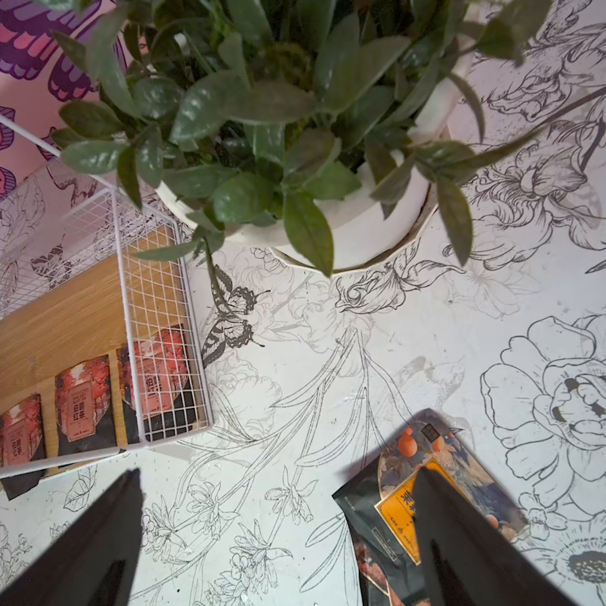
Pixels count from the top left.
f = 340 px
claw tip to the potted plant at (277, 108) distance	10.0 centimetres
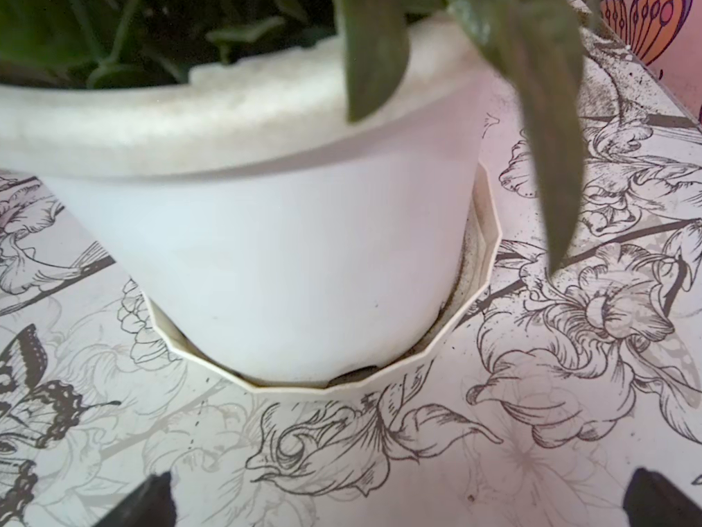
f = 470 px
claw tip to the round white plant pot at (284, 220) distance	6.0 centimetres
